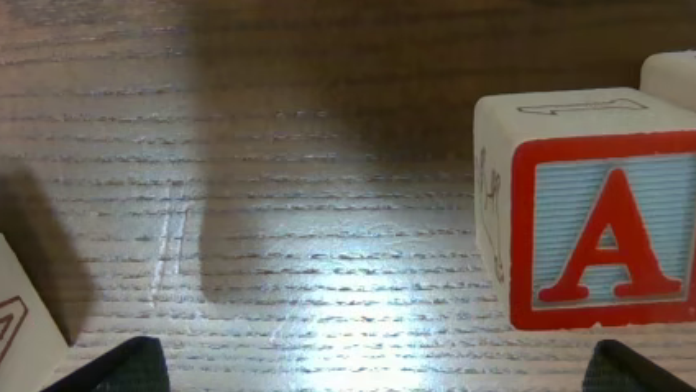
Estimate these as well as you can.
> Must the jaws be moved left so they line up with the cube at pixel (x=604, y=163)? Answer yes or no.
No.
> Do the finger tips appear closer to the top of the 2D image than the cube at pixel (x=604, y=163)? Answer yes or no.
No.
